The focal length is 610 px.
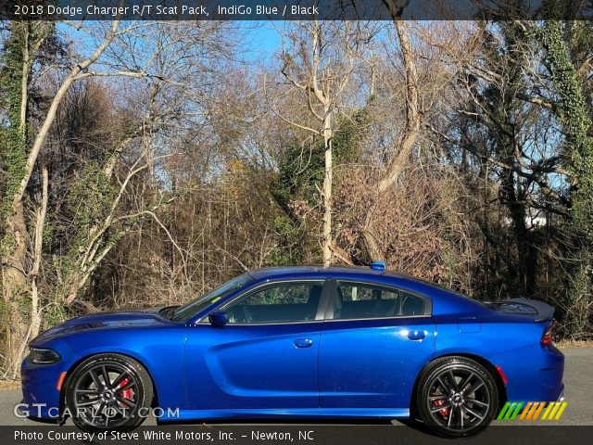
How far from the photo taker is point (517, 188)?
830 inches

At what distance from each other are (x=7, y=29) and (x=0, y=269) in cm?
556

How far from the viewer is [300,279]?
18.0 feet

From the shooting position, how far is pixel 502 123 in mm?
18953

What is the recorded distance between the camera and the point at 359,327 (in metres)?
5.16

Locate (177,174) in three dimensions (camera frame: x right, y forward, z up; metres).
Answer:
(-3.30, 16.95, 1.32)

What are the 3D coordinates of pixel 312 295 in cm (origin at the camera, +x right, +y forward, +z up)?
(15, 548, -65)

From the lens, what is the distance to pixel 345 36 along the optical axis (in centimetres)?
1432

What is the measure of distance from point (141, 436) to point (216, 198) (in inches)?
505

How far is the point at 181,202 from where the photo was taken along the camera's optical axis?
681 inches

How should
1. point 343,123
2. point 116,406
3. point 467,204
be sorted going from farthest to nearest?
point 467,204
point 343,123
point 116,406

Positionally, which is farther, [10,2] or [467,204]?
[467,204]

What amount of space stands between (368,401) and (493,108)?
15.8 meters

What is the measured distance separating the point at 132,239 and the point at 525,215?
13.3 metres

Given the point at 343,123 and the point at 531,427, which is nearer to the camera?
the point at 531,427

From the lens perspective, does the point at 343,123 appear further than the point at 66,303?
Yes

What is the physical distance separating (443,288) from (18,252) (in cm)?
1156

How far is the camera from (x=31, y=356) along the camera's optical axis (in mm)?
5246

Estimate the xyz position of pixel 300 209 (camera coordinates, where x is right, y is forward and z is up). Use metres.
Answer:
(0.10, 14.91, 0.33)

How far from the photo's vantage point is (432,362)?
5148 mm

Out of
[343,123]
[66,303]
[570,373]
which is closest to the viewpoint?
[570,373]

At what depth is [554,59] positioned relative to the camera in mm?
14625

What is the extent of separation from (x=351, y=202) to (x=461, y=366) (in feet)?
28.3
